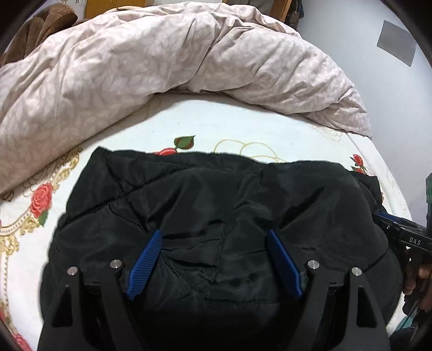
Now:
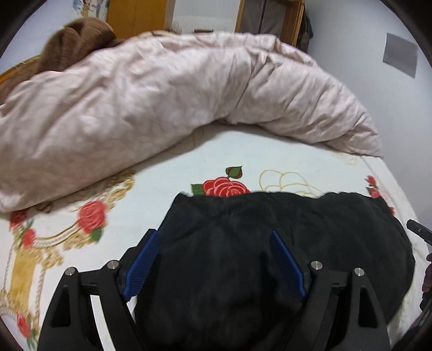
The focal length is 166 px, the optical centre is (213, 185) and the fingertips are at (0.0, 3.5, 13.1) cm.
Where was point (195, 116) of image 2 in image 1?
[143, 84]
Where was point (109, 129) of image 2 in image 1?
[50, 108]
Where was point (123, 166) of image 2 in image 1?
[70, 144]
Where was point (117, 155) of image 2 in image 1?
[61, 133]
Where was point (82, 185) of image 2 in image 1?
[35, 169]
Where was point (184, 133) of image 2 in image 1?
[132, 104]
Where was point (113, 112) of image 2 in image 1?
[54, 91]
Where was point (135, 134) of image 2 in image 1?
[75, 110]
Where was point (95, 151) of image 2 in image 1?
[39, 133]
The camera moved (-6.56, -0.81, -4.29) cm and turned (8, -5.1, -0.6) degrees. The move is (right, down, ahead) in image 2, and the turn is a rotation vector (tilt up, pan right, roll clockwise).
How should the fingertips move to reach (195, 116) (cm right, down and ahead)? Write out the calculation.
Match in image 1: (143, 84)
Lens distortion: too large to triangulate
Depth: about 31.5 cm
Right of the camera: about -3.6 cm
Down from the camera: about -13.9 cm
From the fingertips = (right, down, depth) - fingertips = (-3.6, -13.9, 31.5) - (0.0, 3.5, 13.1) = (-3.6, -17.4, 18.4) cm
Between the fingers? no
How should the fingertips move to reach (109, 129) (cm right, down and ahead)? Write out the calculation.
Match in image 1: (50, 108)
Lens distortion: too large to triangulate
Depth: about 20.7 cm
Right of the camera: about -15.9 cm
Down from the camera: about -8.6 cm
From the fingertips = (right, down, depth) - fingertips = (-15.9, -8.6, 20.7) - (0.0, 3.5, 13.1) = (-15.9, -12.1, 7.6) cm
Between the fingers? no
